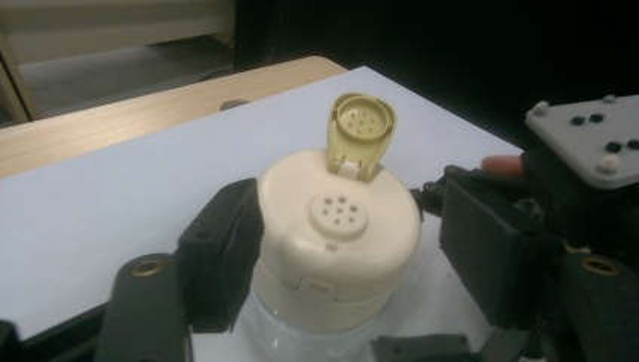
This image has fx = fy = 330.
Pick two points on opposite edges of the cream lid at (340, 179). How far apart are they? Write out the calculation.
Actual size ≈ 11.3 cm
Endpoints: (332, 329), (345, 94)
Size in pixels = √((345 − 332)² + (329 − 94)²) = 235 px
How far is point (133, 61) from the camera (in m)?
1.676
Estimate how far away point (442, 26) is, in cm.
64.5
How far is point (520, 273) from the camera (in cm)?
6.9
